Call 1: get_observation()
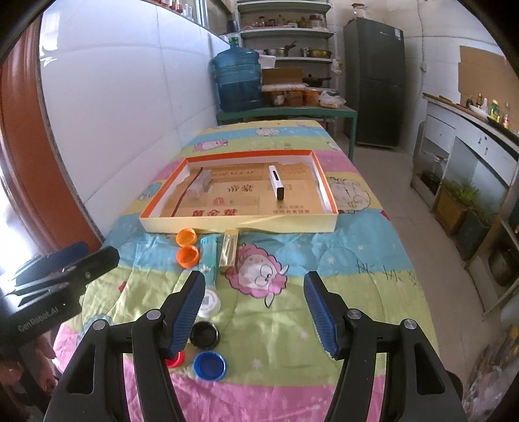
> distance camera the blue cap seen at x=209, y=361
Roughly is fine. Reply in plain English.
Looking through the camera, the blue cap seen at x=209, y=361 is about 15 centimeters away.
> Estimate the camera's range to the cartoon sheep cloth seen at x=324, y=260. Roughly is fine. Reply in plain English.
Relative to the camera, the cartoon sheep cloth seen at x=324, y=260 sits at a depth of 24 centimeters.
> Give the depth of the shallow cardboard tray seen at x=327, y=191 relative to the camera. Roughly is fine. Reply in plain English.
In this image, the depth of the shallow cardboard tray seen at x=327, y=191 is roughly 30 centimeters.
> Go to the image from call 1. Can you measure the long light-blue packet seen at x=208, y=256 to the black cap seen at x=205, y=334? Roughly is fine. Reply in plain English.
From the long light-blue packet seen at x=208, y=256 to the black cap seen at x=205, y=334 it is 10 centimeters.
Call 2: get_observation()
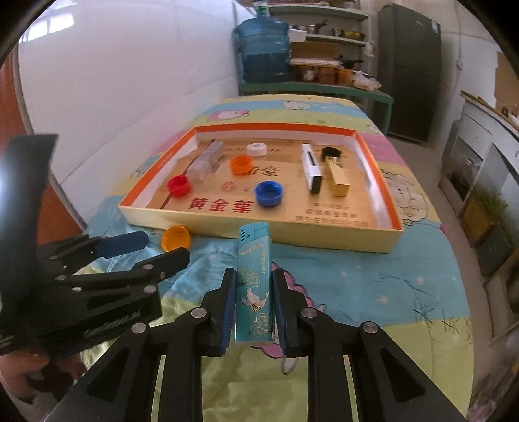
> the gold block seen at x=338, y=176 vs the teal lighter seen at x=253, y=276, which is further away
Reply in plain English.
Of the gold block seen at x=338, y=176 and the teal lighter seen at x=253, y=276, the one sitting further away is the gold block.
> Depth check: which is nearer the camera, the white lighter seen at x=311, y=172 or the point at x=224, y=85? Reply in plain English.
Of the two, the white lighter seen at x=311, y=172 and the point at x=224, y=85, the one nearest the camera is the white lighter seen at x=311, y=172.
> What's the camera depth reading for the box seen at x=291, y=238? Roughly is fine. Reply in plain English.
From the viewpoint of this photo, the box seen at x=291, y=238 is 17 centimeters away.
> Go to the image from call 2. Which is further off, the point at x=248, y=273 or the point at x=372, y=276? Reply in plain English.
Between the point at x=248, y=273 and the point at x=372, y=276, the object deeper in the scene is the point at x=372, y=276.
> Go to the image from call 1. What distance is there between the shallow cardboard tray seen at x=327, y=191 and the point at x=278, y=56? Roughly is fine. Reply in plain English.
The direct distance between the shallow cardboard tray seen at x=327, y=191 and the point at x=278, y=56 works out to 203 centimeters.
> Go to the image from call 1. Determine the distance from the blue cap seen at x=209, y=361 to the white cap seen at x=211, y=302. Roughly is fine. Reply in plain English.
The direct distance between the blue cap seen at x=209, y=361 and the white cap seen at x=211, y=302 works out to 6 centimeters.
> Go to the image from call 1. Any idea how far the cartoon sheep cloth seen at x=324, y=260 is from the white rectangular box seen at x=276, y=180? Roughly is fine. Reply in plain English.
The cartoon sheep cloth seen at x=324, y=260 and the white rectangular box seen at x=276, y=180 sit about 16 centimeters from each other.
